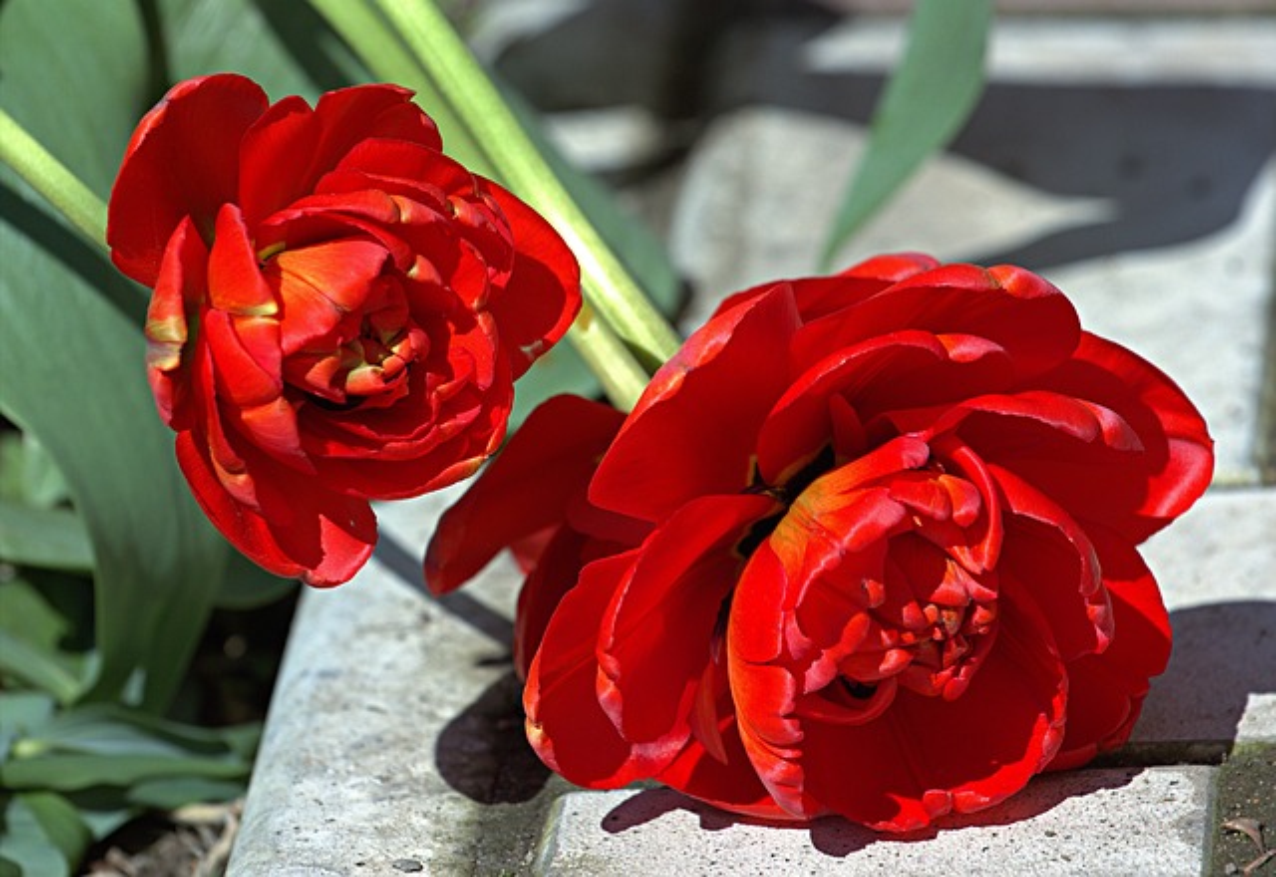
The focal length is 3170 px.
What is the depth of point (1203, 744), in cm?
46.7
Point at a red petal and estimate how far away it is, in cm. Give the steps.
Location: (942, 738)
Endpoints: (782, 802), (1065, 678)
Size in pixels = sqrt((1065 - 782)^2 + (802 - 678)^2) = 309 px
Real size ≈ 4.2 cm
Depth = focal length * real size / size in pixels = 3170 * 4.2 / 309 = 43.1 cm
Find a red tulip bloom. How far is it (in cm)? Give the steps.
Location: (846, 549)
Endpoints: (433, 584), (1211, 465)
Size in pixels = sqrt((1211 - 433)^2 + (584 - 465)^2) = 787 px
Real size ≈ 10.4 cm
Depth = focal length * real size / size in pixels = 3170 * 10.4 / 787 = 41.9 cm
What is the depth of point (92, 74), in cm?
54.9
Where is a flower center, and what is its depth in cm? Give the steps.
Location: (888, 579)
Endpoints: (852, 722), (922, 447)
Size in pixels = sqrt((922 - 852)^2 + (722 - 447)^2) = 284 px
Real size ≈ 3.6 cm
Depth = focal length * real size / size in pixels = 3170 * 3.6 / 284 = 40.2 cm
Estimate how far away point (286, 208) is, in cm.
41.2
